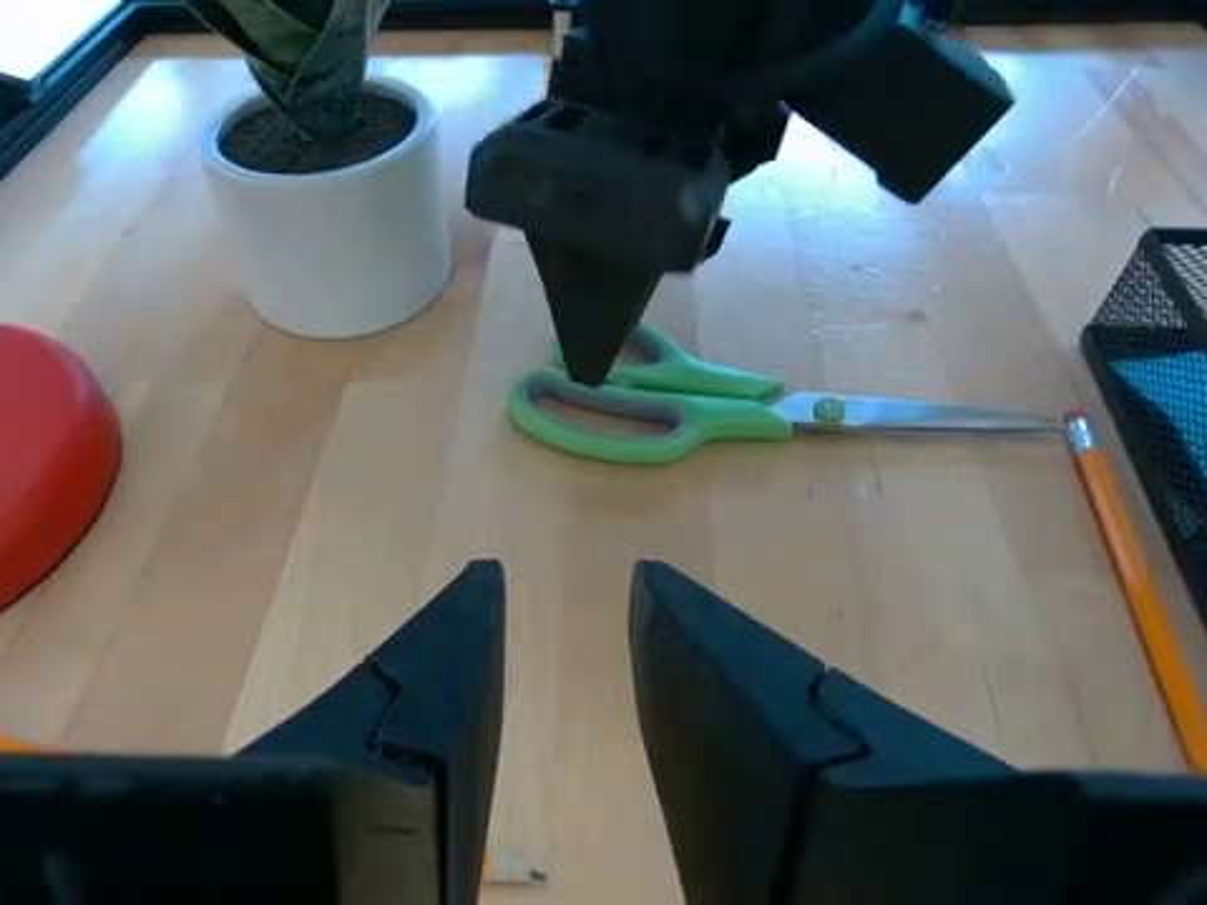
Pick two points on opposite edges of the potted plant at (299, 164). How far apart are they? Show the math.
Physical span ≈ 8.9 cm
Endpoints: (209, 175), (439, 148)
Span in pixels = √((439 - 209)² + (175 - 148)²) = 232 px
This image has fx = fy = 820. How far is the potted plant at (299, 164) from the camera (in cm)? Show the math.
Distance from the camera = focal length × physical span / span in pixels = 820 × 8.9 / 232 = 31.5 cm
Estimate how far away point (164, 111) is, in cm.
51.1
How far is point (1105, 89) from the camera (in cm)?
46.6
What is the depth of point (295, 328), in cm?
35.2
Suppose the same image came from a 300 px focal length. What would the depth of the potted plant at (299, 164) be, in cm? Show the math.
Distance from the camera = focal length × physical span / span in pixels = 300 × 8.9 / 232 = 11.5 cm
